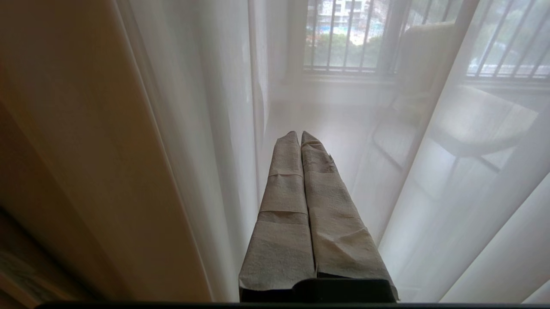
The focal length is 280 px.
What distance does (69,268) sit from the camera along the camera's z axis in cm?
66.4

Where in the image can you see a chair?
(468,120)

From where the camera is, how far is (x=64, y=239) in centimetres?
58.7

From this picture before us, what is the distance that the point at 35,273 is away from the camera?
1.964 ft

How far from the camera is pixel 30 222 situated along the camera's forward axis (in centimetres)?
56.2

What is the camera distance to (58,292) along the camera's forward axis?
646 mm
